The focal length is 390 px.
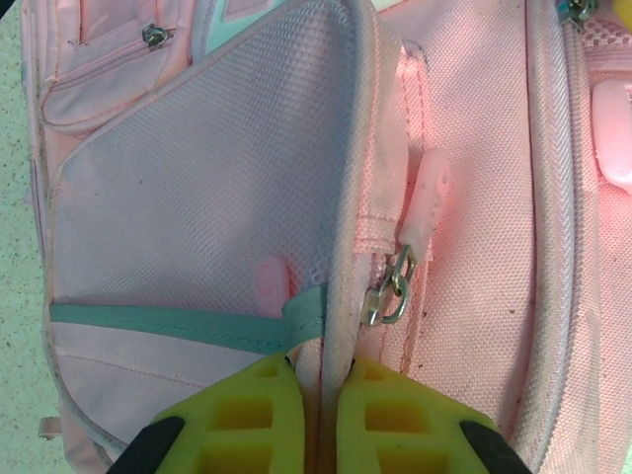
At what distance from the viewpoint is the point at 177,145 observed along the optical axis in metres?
0.131

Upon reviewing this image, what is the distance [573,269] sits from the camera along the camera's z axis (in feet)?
0.319

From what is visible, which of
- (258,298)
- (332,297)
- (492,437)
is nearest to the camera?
(492,437)

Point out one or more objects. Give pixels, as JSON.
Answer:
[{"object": "teal band", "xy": [168, 321]}]

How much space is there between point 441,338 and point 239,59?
0.313 ft

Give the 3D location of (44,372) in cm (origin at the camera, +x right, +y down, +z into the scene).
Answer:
(-22.7, 11.4, 31.9)

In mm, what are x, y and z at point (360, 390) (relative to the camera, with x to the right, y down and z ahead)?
(8, 29, 72)

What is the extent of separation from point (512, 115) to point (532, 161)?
14 millimetres

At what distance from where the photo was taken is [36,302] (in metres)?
0.325

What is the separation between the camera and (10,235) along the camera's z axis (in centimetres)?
33.8

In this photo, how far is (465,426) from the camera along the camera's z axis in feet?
0.197

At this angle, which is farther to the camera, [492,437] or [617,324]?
[617,324]

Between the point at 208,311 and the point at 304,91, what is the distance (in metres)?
0.068

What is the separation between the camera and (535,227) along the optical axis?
97 millimetres

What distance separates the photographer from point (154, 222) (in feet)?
0.455

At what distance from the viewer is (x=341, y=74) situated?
0.088 m

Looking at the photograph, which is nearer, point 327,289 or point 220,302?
point 327,289

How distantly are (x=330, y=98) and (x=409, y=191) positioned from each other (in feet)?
0.099
